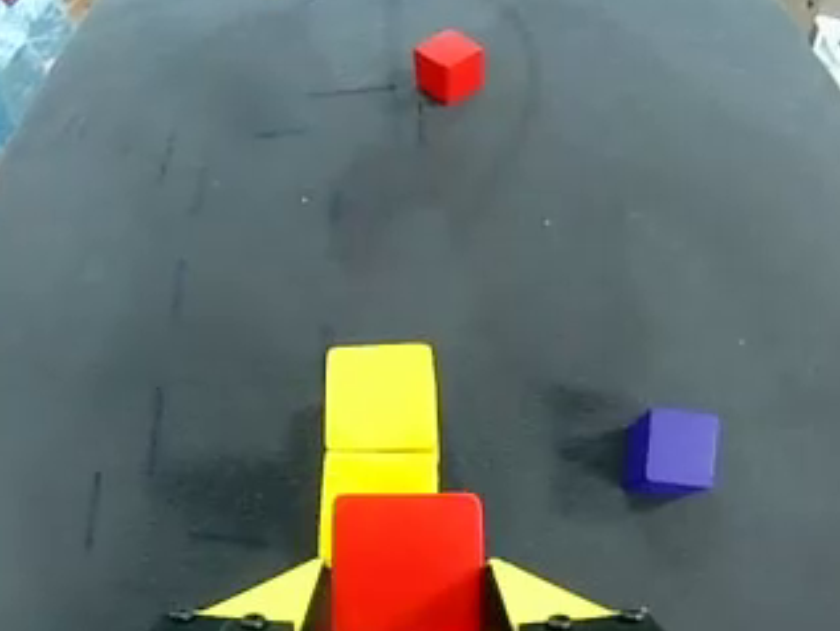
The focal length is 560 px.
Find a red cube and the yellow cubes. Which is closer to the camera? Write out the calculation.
Red cube: at (412, 563), depth: about 10.5 cm
Yellow cubes: at (385, 404), depth: about 15.3 cm
Compare the depths: 10.5 < 15.3
Answer: red cube
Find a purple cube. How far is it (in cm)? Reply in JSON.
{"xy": [677, 452], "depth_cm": 19.7}
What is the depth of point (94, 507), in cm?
23.8
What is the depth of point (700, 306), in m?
0.253
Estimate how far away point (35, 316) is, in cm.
28.5
